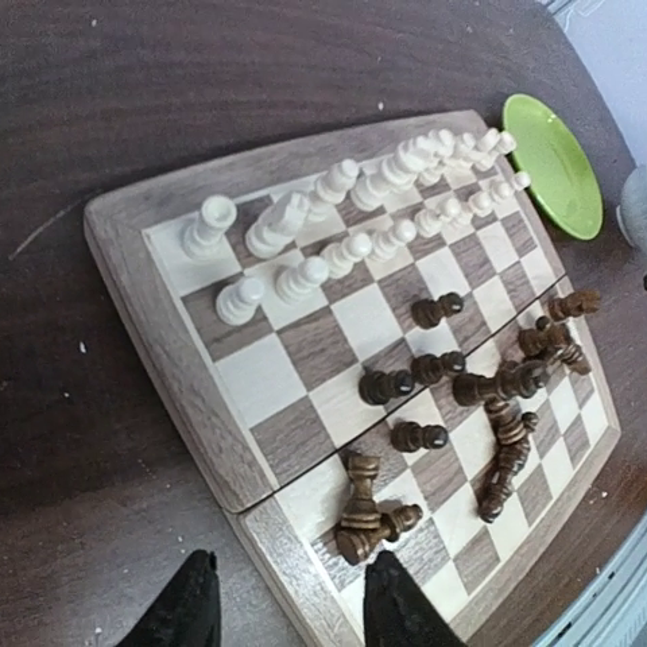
(1) Which of the chessboard at (268,411) and the green plate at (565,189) sits nearer to my fingertips? Use a full sentence.
Solution: Of the chessboard at (268,411) and the green plate, the manipulator's fingertips sit nearer to the chessboard.
